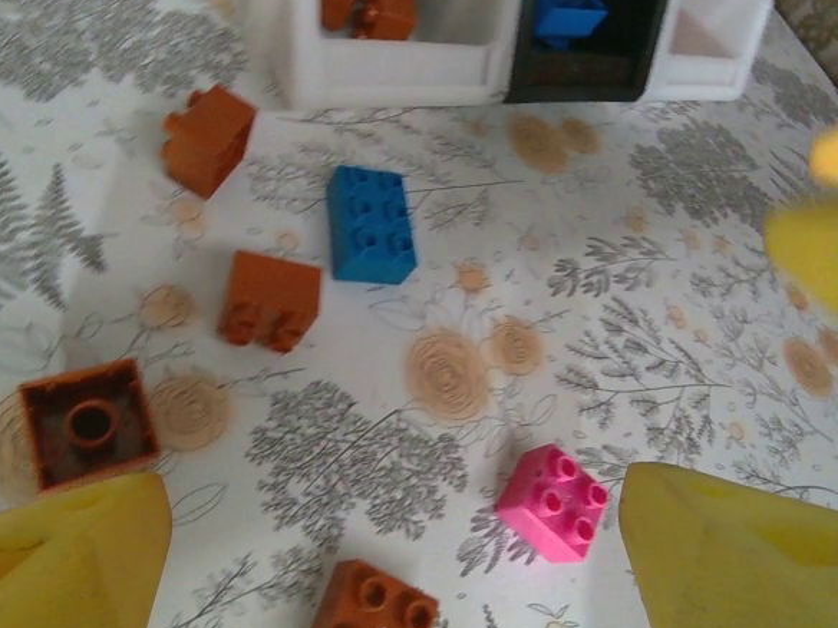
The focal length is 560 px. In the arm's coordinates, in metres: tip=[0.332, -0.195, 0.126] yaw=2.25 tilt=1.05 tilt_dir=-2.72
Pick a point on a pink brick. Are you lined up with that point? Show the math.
Pink brick: pixel (556, 499)
Spot straight below the gripper: (258, 559)
Offset right in the picture: about 0.104 m
Offset up in the picture: about 0.021 m
Picture right, in the arm's axes = (cos(yaw), sin(yaw)) = (cos(2.25), sin(2.25)) = (-0.628, 0.778)
Picture up, in the arm's axes = (-sin(yaw), cos(yaw)) = (-0.778, -0.628)
Move = offset right * picture right + offset up * picture up = 0.104 * (-0.628, 0.778) + 0.021 * (-0.778, -0.628) = (-0.082, 0.068) m
Target = tip + move = (0.332, -0.195) + (-0.082, 0.068) = (0.250, -0.127) m
Distance to move = sqrt((-0.082)^2 + 0.068^2) = 0.107 m
Lined up (within 0.02 m)? 0.107 >= 0.02, so no
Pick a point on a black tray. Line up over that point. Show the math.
Black tray: pixel (593, 79)
Spot straight below the gripper: (258, 559)
Offset right in the picture: about 0.162 m
Offset up in the picture: about 0.258 m
Picture right, in the arm's axes = (cos(yaw), sin(yaw)) = (cos(2.25), sin(2.25)) = (-0.628, 0.778)
Picture up, in the arm's axes = (-sin(yaw), cos(yaw)) = (-0.778, -0.628)
Move = offset right * picture right + offset up * picture up = 0.162 * (-0.628, 0.778) + 0.258 * (-0.778, -0.628) = (-0.302, -0.036) m
Target = tip + move = (0.332, -0.195) + (-0.302, -0.036) = (0.030, -0.231) m
Distance to move = sqrt((-0.302)^2 + (-0.036)^2) = 0.304 m
Lined up before moving (within 0.02 m)? 0.304 >= 0.02, so no
